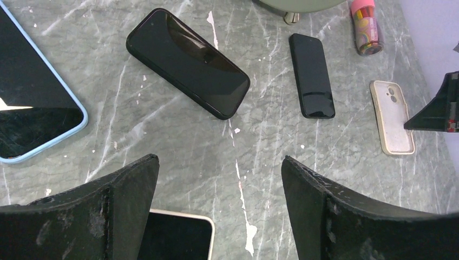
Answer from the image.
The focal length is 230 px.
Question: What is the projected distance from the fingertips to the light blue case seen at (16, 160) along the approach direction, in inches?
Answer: 0.7 inches

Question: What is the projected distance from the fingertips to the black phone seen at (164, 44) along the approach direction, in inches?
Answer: 6.7 inches

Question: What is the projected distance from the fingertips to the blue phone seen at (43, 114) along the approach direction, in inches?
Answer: 2.3 inches

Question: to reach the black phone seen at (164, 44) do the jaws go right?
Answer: no

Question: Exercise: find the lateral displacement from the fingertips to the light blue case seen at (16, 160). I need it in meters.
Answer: 0.168 meters to the left

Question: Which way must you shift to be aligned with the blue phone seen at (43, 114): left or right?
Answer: left

